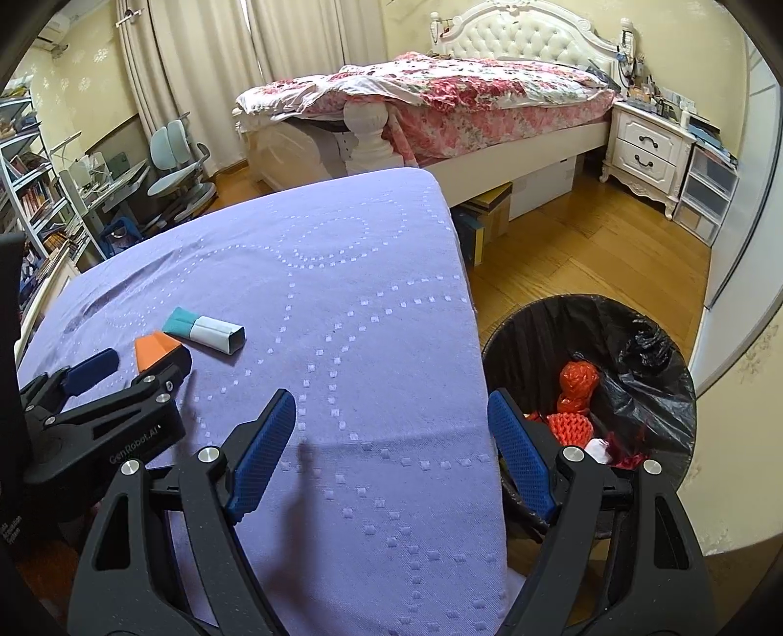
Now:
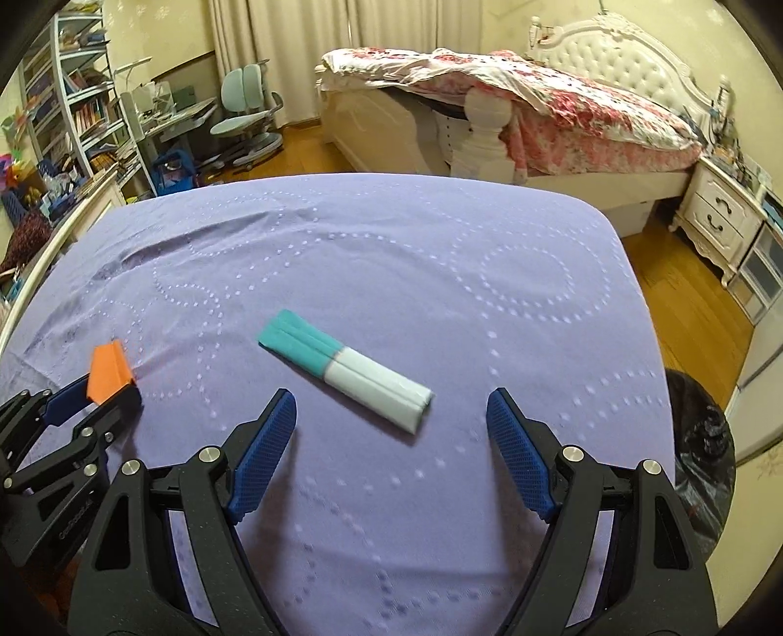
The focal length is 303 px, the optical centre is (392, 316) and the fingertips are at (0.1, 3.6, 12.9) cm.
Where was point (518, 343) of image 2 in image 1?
[309, 285]
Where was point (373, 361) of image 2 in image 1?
[214, 319]
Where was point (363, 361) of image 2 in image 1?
[207, 320]
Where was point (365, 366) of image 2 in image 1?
[207, 322]
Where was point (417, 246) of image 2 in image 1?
[258, 244]
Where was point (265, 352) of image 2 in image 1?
[166, 335]
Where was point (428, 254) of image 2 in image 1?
[264, 247]
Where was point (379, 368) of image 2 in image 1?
[214, 320]
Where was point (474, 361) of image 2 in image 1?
[278, 305]
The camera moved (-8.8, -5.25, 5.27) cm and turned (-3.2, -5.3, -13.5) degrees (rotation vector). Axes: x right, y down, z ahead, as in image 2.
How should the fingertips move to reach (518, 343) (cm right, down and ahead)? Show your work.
In image 1: (309, 285)
Lens distortion: small
With the camera's turn undone = (309, 285) rotated by (3.2, 5.3, 13.5) degrees = (349, 254)
Parallax in x = 349 − 518 = -169 px
Pixels from centre = 349 − 392 = -43 px
Depth = (focal length × move right − pixels from centre × move ahead) / parallax = (303 × (-8.8) − (-43) × 5.27) / (-169) = (-2666.4 − (-226.61)) / (-169) = -2439.79 / (-169) = 14.4 cm
Right of the camera ≈ 6.4 cm
Down from the camera ≈ 1.4 cm
From the fingertips = (right, down, depth) − fingertips = (6.4, 1.4, 14.4) − (0.1, 3.6, 12.9) = (6.3, -2.2, 1.5) cm
Between the fingers? no
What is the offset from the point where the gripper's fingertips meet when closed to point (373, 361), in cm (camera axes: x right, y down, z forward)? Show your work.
In image 1: (214, 319)
Lens distortion: too large to triangulate
Depth by eye ≈ 12.8 cm
Right of the camera = (x − centre x) × depth / focal length = (373 − 392) × 12.8 / 303 = -0.8 cm
Down from the camera = (y − centre y) × depth / focal length = (361 − 316) × 12.8 / 303 = 1.9 cm
From the fingertips = (right, down, depth) − fingertips = (-0.8, 1.9, 12.8) − (0.1, 3.6, 12.9) = (-0.9, -1.7, -0.1) cm
Between the fingers? maybe
